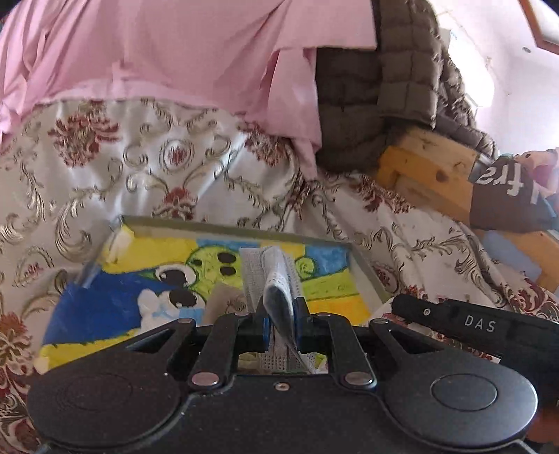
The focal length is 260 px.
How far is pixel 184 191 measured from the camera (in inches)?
14.71

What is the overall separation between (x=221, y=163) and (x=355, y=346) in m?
0.391

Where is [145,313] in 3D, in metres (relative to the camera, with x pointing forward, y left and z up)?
(0.217, 0.129, -0.069)

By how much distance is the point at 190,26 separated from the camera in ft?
1.835

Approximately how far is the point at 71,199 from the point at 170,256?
17.8 centimetres

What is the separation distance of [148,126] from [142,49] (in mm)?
392

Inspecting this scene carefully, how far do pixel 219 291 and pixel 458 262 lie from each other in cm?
34.2

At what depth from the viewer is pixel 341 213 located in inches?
19.92

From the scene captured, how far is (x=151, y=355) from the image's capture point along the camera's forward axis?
66mm

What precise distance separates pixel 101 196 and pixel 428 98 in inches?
25.17

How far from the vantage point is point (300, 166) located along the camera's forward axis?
56.8cm

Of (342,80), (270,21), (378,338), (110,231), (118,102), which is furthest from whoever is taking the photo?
(270,21)

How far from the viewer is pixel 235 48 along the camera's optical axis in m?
0.659

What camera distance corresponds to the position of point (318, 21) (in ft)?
1.614

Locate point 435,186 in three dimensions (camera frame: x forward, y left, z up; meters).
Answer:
(0.479, -0.325, 0.116)

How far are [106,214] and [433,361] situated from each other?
38.9cm

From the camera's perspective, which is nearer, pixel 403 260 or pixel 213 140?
pixel 403 260

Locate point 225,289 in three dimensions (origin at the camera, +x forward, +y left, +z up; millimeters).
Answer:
(259, 58, -49)

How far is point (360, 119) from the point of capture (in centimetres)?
56.0

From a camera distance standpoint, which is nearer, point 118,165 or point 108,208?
point 108,208

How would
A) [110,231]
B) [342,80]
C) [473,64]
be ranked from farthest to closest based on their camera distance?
[473,64]
[342,80]
[110,231]

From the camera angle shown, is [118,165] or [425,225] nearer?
[118,165]

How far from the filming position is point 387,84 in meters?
0.484
